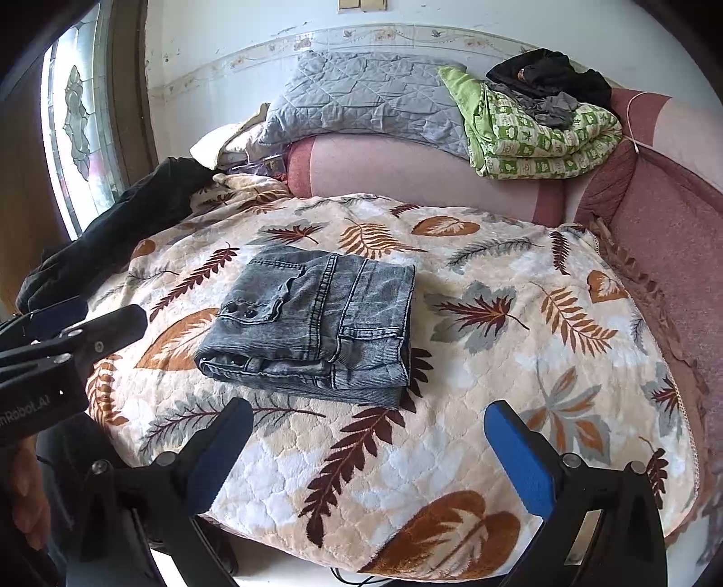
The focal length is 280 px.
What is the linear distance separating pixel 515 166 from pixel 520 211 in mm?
143

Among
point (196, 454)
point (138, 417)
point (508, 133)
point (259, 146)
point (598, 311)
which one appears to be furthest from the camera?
point (259, 146)

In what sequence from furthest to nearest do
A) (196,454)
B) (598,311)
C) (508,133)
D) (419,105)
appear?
1. (419,105)
2. (508,133)
3. (598,311)
4. (196,454)

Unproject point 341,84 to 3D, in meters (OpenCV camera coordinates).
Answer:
(-0.066, -0.633, 0.551)

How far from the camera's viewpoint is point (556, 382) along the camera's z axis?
0.860 ft

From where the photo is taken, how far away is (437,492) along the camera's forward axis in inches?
7.59

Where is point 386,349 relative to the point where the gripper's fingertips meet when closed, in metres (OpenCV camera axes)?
(0.017, -0.008, 0.122)

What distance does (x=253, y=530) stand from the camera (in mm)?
171

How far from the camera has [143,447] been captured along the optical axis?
0.209 m

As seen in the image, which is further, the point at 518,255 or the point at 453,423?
the point at 518,255

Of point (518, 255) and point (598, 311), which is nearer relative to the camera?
point (598, 311)

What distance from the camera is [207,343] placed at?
23.9cm

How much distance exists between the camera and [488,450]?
0.698ft

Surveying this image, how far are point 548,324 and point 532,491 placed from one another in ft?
1.124

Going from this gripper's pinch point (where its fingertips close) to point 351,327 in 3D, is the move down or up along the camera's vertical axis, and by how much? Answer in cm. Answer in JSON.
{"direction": "up", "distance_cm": 2.7}

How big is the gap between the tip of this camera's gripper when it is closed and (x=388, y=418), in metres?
0.131

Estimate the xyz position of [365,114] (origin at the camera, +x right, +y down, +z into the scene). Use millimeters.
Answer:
(-2, -510, 555)

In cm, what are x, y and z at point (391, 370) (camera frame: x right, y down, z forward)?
(2.2, 4.6, 24.6)

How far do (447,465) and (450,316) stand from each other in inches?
7.56

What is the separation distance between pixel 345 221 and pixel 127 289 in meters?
0.461

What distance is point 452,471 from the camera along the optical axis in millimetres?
204

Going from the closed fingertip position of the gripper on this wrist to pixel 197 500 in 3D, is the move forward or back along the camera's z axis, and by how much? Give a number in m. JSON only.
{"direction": "back", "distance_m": 0.072}

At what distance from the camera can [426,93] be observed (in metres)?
0.511

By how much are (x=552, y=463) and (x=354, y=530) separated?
181mm

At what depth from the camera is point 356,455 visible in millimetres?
220

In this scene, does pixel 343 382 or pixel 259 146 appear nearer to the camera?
pixel 343 382

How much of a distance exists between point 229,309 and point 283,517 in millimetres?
217
